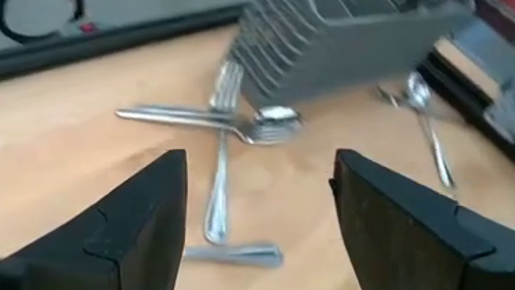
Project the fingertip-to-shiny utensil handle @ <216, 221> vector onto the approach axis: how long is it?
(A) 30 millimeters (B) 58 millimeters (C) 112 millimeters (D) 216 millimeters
D
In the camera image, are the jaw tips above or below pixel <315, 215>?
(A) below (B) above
B
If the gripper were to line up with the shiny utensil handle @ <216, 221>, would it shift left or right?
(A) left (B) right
A
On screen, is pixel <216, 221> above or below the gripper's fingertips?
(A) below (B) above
A
